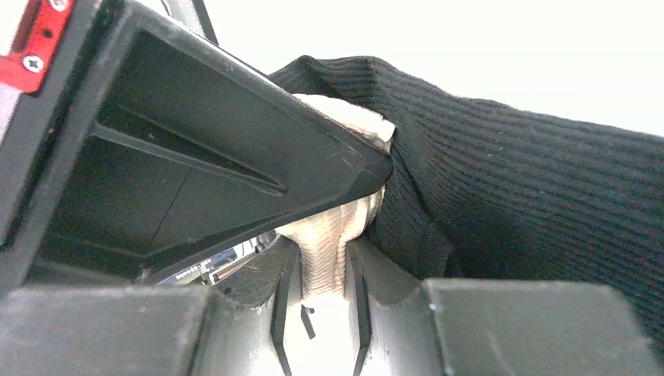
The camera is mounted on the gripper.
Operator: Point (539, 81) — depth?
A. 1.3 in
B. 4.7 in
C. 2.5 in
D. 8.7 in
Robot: C
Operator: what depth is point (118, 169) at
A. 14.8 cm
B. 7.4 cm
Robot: B
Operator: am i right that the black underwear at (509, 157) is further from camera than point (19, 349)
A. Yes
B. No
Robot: A
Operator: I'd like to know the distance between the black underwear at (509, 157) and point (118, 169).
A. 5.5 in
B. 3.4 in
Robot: B
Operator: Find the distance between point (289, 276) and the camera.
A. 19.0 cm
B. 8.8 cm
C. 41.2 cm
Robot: B
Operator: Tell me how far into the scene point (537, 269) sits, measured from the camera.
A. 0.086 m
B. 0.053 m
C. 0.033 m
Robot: A
